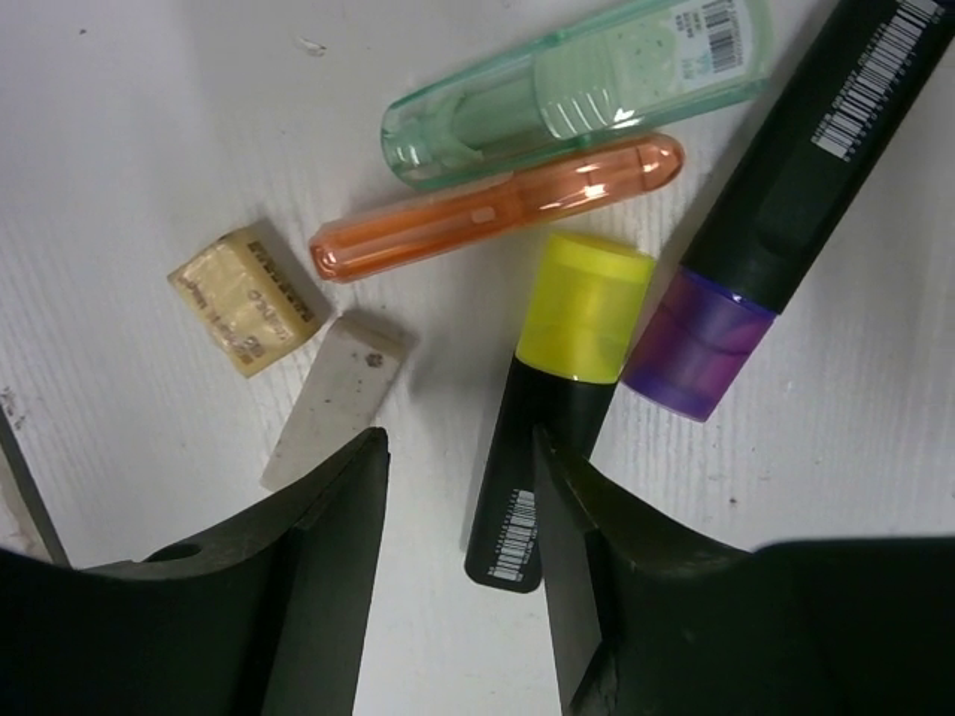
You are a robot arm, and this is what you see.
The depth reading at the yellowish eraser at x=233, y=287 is 14 centimeters.
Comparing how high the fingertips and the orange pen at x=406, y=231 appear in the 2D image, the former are lower.
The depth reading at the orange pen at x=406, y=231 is 13 centimeters.
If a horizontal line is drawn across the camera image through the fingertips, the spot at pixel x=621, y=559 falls below it.
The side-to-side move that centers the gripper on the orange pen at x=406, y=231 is 1 centimeter left.
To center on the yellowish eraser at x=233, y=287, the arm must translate left.
